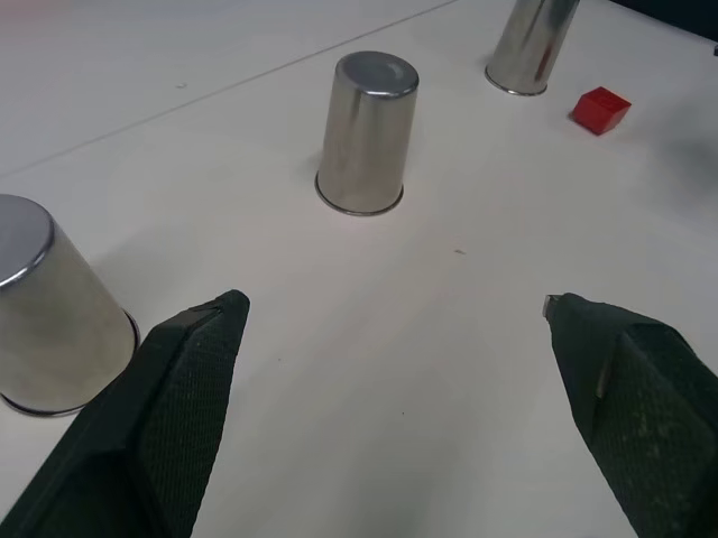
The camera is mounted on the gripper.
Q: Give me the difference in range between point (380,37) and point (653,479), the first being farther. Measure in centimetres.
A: 35.9 cm
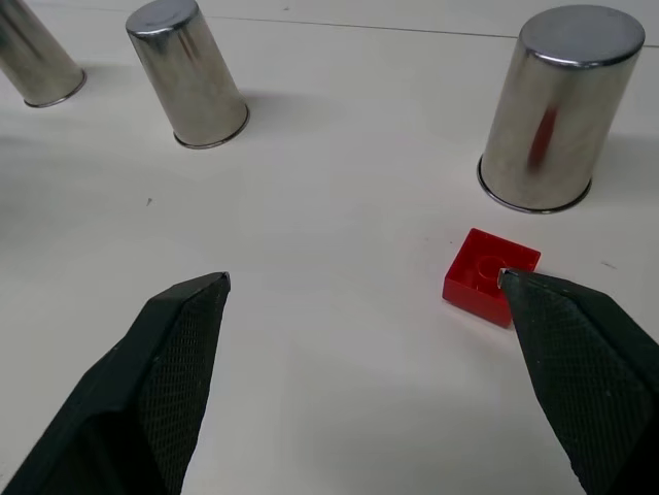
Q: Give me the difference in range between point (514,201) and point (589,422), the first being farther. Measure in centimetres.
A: 15.0 cm
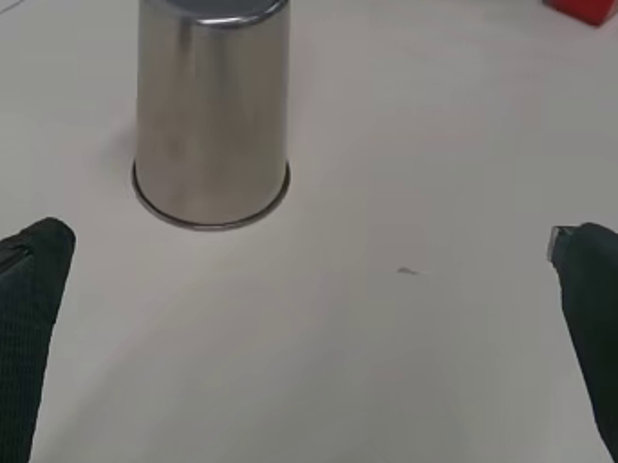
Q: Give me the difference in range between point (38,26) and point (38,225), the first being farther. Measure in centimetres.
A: 22.1 cm
